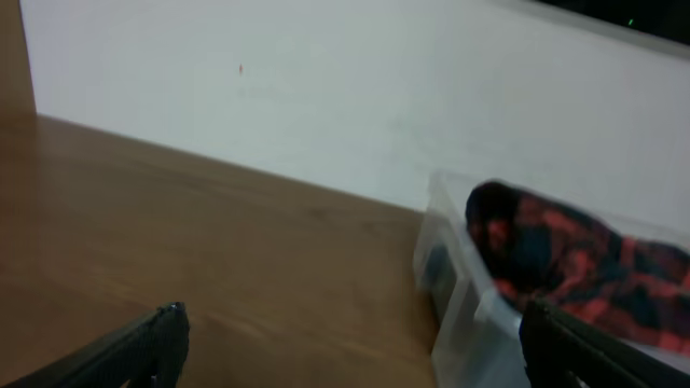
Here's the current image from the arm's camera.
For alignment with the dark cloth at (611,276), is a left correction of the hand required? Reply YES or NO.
NO
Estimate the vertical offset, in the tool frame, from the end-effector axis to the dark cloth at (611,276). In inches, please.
down 3.8 in
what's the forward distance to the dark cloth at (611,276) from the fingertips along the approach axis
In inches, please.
5.3 in
